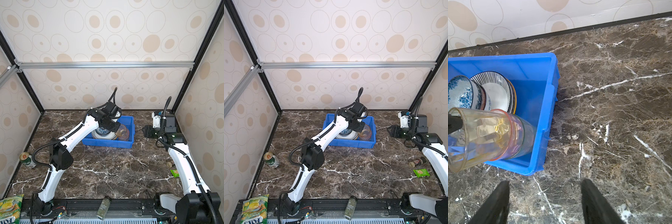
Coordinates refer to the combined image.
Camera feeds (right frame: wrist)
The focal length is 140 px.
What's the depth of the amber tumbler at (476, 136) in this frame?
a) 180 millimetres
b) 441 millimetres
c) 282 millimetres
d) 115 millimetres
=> a) 180 millimetres
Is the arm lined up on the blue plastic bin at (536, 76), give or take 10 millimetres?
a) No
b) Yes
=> a) No
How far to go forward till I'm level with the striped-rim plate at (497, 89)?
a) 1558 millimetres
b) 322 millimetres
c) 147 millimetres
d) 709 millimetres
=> b) 322 millimetres
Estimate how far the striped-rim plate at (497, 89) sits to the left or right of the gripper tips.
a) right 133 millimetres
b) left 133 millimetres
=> b) left 133 millimetres
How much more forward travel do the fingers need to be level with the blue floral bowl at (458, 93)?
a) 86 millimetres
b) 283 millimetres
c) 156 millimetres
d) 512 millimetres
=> b) 283 millimetres
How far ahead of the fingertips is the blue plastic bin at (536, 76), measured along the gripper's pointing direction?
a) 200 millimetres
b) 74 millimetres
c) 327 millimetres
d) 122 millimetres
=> c) 327 millimetres
